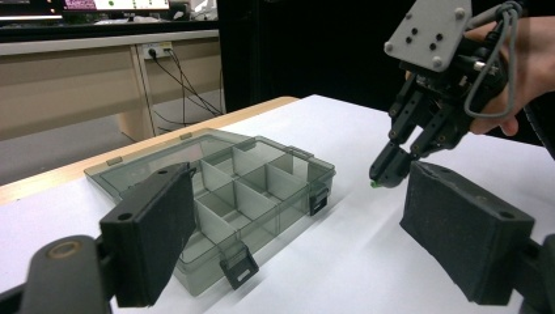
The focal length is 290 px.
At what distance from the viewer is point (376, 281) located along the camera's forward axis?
241 mm

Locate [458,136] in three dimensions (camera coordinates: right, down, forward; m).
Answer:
(0.147, -0.017, 0.230)

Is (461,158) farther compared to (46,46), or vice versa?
(46,46)

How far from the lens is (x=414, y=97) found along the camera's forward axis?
25.9 centimetres

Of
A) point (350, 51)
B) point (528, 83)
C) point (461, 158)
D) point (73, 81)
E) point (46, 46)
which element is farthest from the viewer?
point (350, 51)

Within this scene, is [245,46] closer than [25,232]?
No

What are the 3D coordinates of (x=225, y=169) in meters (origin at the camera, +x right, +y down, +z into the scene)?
(-0.068, 0.016, 0.375)

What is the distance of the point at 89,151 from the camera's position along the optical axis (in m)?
1.691

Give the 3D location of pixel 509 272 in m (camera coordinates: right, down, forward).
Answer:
(0.054, 0.027, 0.065)

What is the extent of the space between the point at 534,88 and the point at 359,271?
197 millimetres

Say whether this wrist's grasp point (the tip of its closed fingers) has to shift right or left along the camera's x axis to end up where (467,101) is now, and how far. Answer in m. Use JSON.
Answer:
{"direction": "right", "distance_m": 0.121}

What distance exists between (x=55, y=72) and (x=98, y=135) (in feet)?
3.974

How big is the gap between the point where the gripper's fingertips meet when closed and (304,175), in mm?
252

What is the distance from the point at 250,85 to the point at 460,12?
45.57 inches

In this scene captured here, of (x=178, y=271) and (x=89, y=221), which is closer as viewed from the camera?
(x=178, y=271)

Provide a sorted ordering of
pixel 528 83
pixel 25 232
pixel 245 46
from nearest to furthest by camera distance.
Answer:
pixel 528 83 → pixel 25 232 → pixel 245 46

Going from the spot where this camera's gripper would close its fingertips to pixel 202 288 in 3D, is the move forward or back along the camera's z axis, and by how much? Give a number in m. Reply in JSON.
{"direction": "forward", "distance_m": 0.111}

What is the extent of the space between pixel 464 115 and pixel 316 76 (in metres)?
0.948

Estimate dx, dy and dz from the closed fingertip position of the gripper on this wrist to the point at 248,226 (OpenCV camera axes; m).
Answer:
(-0.034, 0.051, 0.125)

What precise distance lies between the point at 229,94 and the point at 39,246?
1.079 meters

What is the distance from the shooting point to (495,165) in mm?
428

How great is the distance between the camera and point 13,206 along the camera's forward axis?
322 mm

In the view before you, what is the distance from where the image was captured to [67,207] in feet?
1.055

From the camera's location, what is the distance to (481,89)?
21.5 cm

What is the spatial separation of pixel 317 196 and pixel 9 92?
3.078 ft

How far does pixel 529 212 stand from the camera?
328mm

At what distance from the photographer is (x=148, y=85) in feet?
3.470
